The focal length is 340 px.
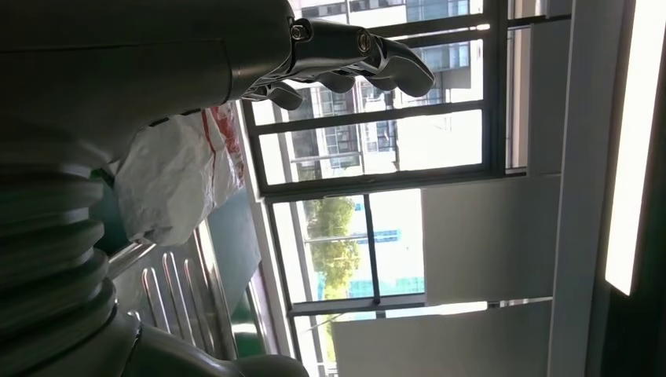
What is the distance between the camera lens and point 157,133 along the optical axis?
272 millimetres
